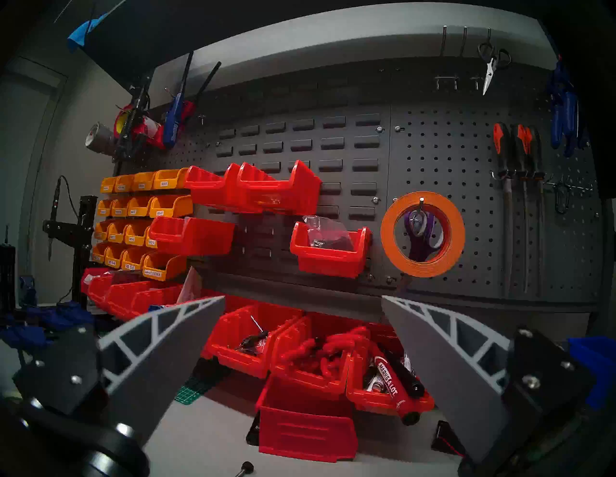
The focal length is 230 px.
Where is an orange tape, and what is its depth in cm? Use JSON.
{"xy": [439, 206], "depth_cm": 30.3}
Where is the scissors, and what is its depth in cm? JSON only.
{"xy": [497, 58], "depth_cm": 29.7}
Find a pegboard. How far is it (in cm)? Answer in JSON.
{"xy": [321, 116], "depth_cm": 51.7}
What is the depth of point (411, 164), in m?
0.443
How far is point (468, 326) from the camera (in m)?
0.069
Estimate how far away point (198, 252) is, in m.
0.462
